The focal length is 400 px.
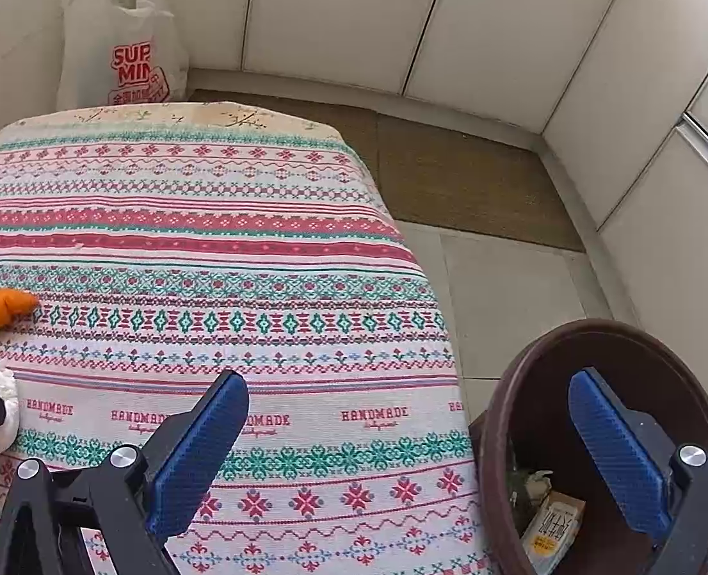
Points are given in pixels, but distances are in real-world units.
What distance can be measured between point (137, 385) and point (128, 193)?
18.2cm

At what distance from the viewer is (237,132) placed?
0.387 m

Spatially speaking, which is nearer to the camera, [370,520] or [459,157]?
[370,520]

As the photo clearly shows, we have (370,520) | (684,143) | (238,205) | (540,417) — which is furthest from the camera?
(684,143)

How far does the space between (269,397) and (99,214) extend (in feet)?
0.714

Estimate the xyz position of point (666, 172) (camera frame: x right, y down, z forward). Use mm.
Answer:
(544, -200, 516)

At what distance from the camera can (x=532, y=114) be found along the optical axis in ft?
2.942

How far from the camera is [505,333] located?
2.064ft

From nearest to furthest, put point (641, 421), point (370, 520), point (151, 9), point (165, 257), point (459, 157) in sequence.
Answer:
point (641, 421) < point (370, 520) < point (165, 257) < point (151, 9) < point (459, 157)

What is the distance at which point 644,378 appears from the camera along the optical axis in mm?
291

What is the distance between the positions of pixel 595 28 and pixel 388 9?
19.89 inches

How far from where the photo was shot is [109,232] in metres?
0.278

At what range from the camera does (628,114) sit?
23.84 inches

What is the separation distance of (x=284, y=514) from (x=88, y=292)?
0.664ft

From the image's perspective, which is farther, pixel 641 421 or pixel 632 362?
pixel 632 362

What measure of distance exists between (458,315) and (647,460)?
0.584m

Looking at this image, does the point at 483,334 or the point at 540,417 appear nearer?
the point at 540,417

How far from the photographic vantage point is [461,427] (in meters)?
0.241

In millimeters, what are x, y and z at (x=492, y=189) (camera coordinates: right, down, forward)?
(319, -227, 860)

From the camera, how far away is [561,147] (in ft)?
2.794

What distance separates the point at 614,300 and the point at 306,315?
69.7cm

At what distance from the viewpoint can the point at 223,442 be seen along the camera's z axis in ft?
0.319

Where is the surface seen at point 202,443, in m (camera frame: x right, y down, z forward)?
(-0.038, 0.038, 0.087)
